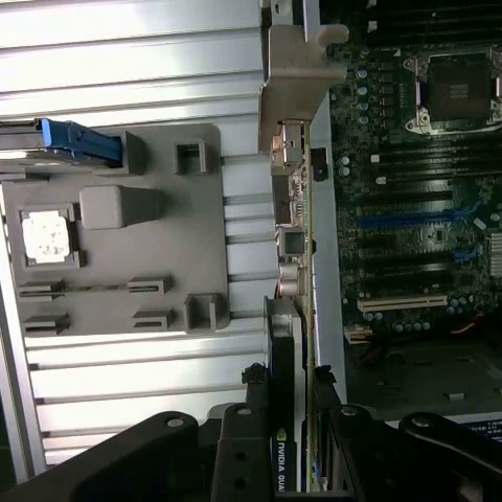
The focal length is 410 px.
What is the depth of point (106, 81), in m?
0.40
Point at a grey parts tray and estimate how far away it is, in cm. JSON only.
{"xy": [143, 246], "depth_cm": 41.8}
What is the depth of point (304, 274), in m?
0.15
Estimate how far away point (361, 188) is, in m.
0.40
